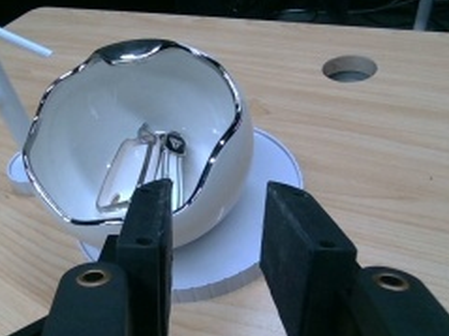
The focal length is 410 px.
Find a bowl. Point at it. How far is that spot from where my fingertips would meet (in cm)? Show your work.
Where the fingertips would meet: at (217, 224), depth ≈ 11.2 cm
Bowl: at (143, 121), depth ≈ 30.9 cm
Ahead = object depth - fingertip depth = 30.9 - 11.2 = 19.7 cm
Right of the fingertips ≈ -4.0 cm
Down from the fingertips ≈ -6.7 cm
Total distance = √(ahead² + right² + down²) = √(19.7² + (-4.0)² + (-6.7)²) = 21.2 cm
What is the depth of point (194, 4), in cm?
161.8
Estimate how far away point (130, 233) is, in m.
0.08
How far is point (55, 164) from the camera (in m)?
0.27
